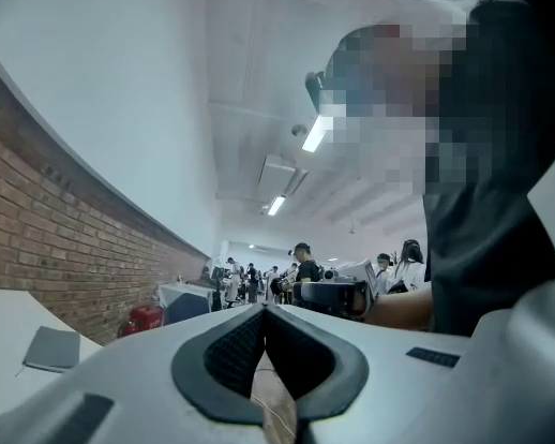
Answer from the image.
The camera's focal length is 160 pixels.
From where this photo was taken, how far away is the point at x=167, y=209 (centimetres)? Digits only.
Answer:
143.7
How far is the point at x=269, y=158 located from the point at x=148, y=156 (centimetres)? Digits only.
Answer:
189.7
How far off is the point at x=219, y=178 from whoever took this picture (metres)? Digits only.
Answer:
3.451
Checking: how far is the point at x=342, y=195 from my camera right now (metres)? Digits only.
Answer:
4.053
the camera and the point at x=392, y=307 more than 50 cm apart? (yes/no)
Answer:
no
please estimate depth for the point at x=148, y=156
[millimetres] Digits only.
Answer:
938
